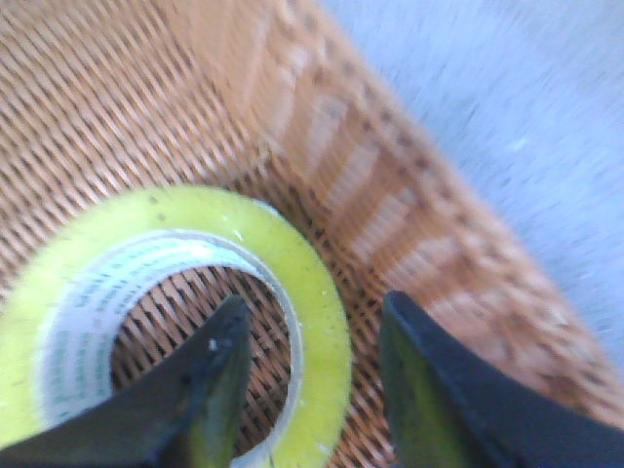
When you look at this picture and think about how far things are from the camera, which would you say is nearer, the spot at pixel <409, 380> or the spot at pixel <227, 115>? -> spot at pixel <409, 380>
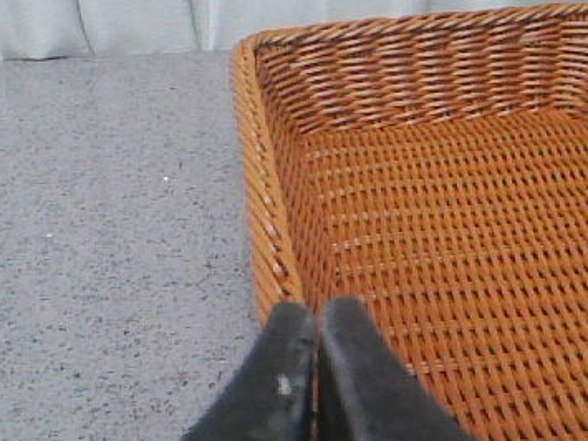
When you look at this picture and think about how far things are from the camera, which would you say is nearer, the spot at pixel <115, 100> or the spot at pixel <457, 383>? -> spot at pixel <457, 383>
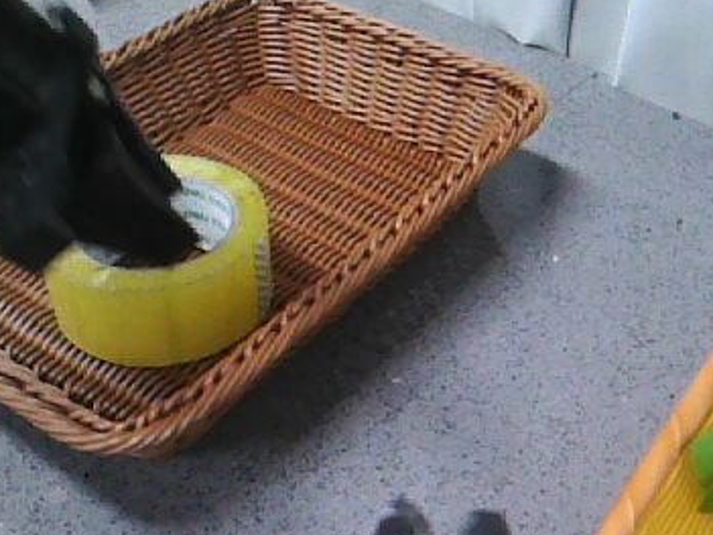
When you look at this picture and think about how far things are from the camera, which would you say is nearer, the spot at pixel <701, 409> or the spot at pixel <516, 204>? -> spot at pixel <701, 409>
